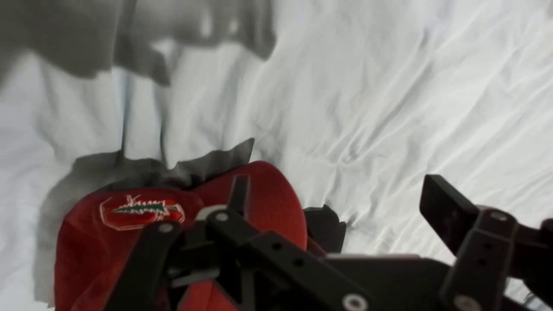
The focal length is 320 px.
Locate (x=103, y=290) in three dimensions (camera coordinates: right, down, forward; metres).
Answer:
(-0.105, 0.080, 0.191)

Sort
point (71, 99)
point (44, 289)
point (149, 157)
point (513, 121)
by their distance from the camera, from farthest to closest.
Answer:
1. point (513, 121)
2. point (44, 289)
3. point (149, 157)
4. point (71, 99)

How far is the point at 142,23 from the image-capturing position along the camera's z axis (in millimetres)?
218

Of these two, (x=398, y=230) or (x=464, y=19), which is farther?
(x=398, y=230)

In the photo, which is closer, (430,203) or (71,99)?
(430,203)

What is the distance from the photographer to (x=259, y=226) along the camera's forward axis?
0.246 m

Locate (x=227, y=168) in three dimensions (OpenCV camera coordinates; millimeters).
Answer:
(-50, 11, 311)

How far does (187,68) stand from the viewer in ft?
0.809

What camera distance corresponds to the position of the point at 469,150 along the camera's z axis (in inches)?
18.54

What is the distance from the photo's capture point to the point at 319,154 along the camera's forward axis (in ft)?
1.154

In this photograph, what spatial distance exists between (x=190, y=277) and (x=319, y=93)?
0.230m

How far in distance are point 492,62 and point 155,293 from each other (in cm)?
44.0

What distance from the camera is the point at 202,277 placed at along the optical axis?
11.5 centimetres

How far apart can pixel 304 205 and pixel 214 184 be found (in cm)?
13.8

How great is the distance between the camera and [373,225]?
48.8cm

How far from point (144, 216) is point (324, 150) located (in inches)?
7.86

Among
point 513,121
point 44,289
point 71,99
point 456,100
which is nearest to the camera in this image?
point 71,99

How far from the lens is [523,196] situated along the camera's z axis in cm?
63.3

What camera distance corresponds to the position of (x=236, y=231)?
0.107m

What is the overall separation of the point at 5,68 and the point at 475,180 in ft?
1.983

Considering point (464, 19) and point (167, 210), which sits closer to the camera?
point (167, 210)

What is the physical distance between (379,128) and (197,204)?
0.228m

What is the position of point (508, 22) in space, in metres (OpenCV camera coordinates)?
(0.253, -0.148, 0.349)
